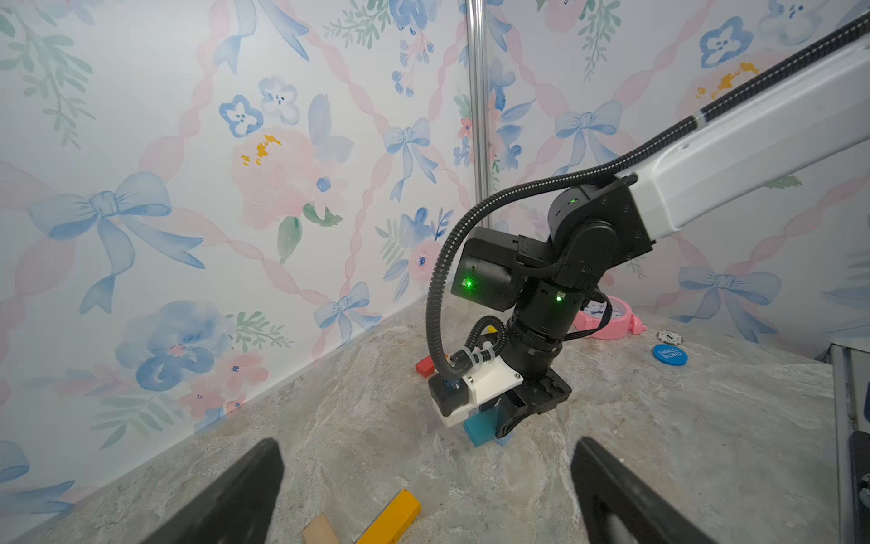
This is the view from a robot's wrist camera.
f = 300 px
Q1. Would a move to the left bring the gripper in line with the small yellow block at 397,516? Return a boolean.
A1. true

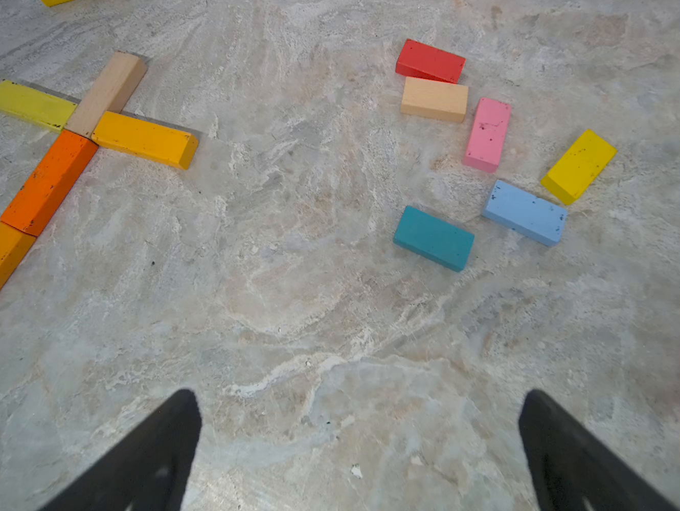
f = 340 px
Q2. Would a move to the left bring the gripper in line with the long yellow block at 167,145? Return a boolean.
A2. true

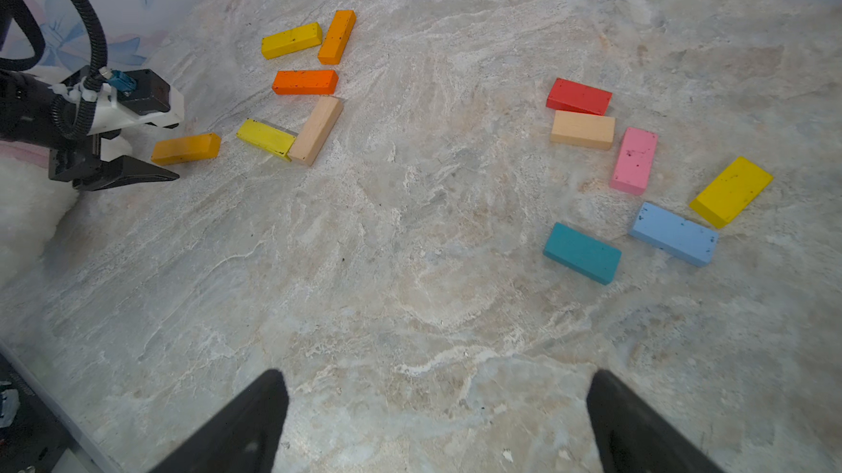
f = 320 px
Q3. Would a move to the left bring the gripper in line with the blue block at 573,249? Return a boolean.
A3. false

